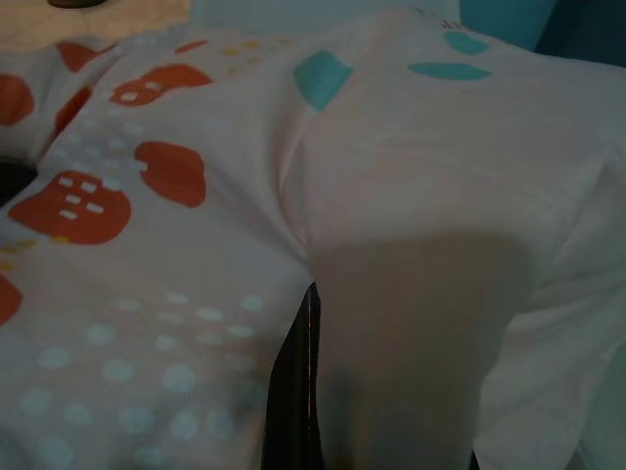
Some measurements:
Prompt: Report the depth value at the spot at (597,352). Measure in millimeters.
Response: I'd say 116 mm.

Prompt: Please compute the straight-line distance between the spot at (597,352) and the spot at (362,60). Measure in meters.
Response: Just about 0.110 m.

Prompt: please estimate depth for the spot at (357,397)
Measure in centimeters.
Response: Approximately 7.3 cm.

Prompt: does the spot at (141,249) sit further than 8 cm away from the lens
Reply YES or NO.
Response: YES.

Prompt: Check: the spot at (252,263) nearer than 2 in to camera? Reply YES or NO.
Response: NO.

